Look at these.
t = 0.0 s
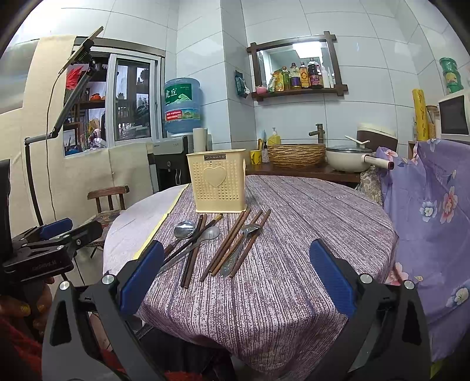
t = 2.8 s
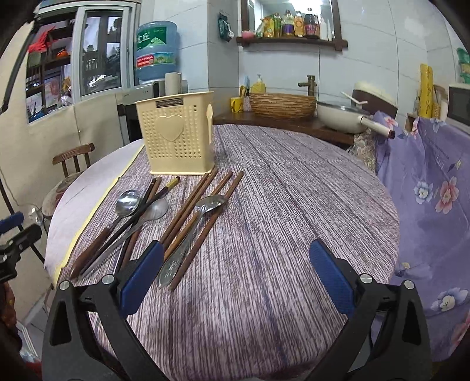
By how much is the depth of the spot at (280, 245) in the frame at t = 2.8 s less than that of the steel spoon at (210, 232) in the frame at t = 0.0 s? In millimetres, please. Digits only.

146

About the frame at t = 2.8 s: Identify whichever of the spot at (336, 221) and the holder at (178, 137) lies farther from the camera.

holder at (178, 137)

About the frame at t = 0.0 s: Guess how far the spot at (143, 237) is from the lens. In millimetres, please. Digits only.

339

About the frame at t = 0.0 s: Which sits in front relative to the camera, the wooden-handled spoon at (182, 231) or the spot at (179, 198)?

wooden-handled spoon at (182, 231)

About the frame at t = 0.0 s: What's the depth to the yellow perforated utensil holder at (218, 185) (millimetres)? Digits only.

434

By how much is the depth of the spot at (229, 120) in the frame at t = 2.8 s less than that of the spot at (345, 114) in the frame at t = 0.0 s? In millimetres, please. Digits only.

157

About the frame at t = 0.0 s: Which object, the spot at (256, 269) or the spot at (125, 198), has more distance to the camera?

spot at (125, 198)

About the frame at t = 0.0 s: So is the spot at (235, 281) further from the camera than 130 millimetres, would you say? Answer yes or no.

yes

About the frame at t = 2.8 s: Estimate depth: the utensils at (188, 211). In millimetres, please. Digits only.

241

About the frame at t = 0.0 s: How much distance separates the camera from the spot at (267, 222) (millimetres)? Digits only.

381

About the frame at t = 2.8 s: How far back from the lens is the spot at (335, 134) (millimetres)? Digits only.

693

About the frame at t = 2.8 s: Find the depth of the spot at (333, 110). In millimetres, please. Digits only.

651

